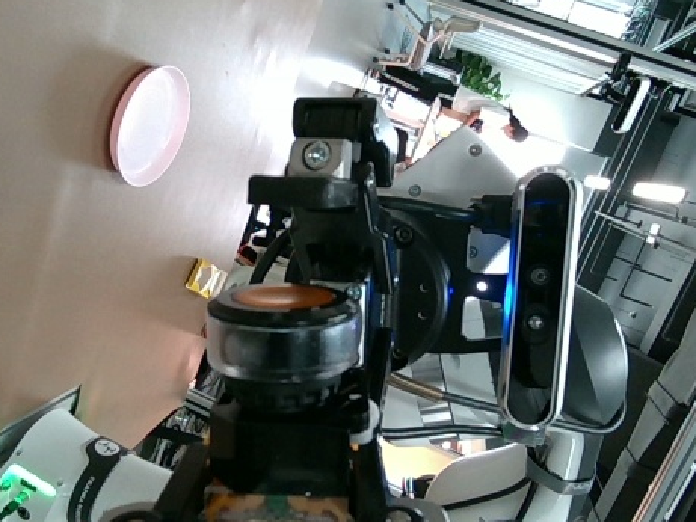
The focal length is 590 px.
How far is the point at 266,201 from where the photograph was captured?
212 millimetres

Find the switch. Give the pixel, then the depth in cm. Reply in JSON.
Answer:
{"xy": [281, 370], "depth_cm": 14.1}

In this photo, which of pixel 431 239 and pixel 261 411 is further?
pixel 431 239

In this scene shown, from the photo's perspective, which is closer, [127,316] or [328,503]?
[328,503]

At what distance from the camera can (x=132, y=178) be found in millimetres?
857

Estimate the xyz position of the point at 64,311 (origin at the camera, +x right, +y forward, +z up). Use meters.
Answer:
(-0.415, 0.834, -0.074)

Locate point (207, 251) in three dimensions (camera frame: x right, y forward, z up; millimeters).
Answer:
(-319, 1316, 23)

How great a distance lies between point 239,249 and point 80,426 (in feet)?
2.66

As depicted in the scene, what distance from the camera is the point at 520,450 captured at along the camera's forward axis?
1.793 feet

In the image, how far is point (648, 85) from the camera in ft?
3.92

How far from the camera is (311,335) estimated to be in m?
0.14

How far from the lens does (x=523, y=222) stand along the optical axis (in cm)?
22.3

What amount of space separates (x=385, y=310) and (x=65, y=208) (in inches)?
25.24

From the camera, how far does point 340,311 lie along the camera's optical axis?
154 mm

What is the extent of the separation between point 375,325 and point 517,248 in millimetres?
62

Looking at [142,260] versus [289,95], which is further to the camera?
[289,95]

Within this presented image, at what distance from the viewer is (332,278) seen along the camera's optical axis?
23.6 centimetres

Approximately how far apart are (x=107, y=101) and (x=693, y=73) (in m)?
1.13
